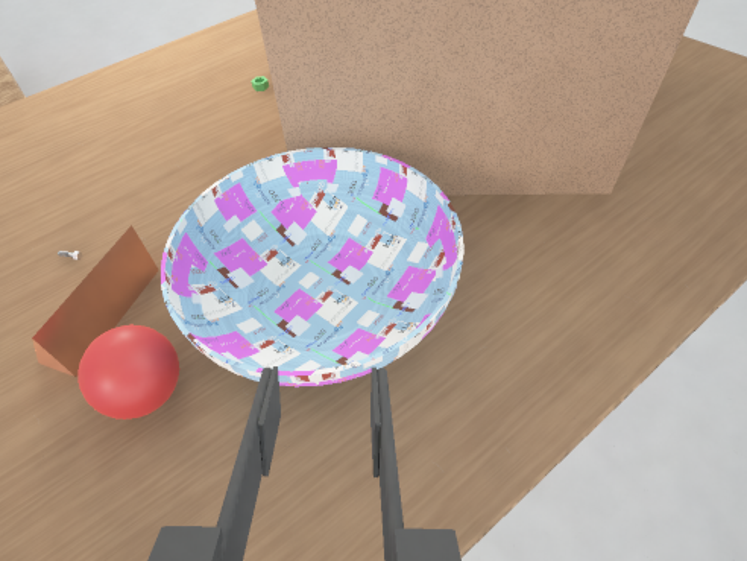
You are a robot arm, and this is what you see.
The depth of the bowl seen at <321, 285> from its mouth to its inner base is 6.7 cm.
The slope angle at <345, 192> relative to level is 46°.
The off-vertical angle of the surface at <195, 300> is 39°.
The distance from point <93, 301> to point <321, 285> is 18.5 cm.
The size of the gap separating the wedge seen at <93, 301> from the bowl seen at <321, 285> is 4.7 cm.
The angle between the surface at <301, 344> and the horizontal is 23°.
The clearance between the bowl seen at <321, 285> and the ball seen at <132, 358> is 1.6 cm.
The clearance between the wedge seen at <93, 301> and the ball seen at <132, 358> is 3.3 cm.
